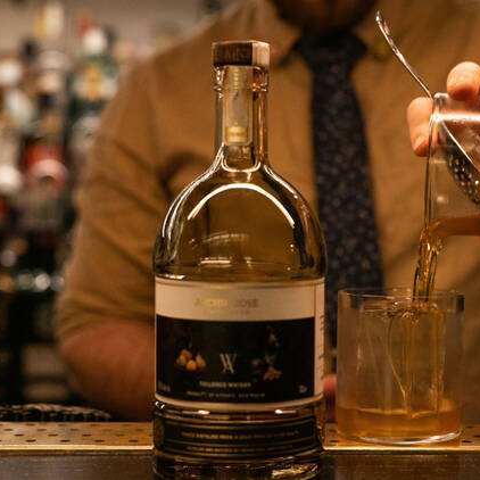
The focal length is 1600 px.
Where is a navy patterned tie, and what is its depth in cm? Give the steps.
Pixel: (341, 168)
Endpoints: (330, 36), (334, 341)
Size in pixels = sqrt((334 - 330)**2 + (341 - 36)**2) = 305 px
Real size ~ 23.3 cm
Distance = focal length * real size / size in pixels = 1600 * 23.3 / 305 = 122.2 cm
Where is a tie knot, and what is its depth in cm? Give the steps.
Pixel: (331, 52)
Endpoints: (298, 52), (364, 51)
Size in pixels = sqrt((364 - 298)**2 + (52 - 51)**2) = 66 px
Real size ~ 5.2 cm
Distance = focal length * real size / size in pixels = 1600 * 5.2 / 66 = 126.1 cm
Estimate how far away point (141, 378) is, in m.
1.151
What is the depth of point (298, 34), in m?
1.245
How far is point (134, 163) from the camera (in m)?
1.244
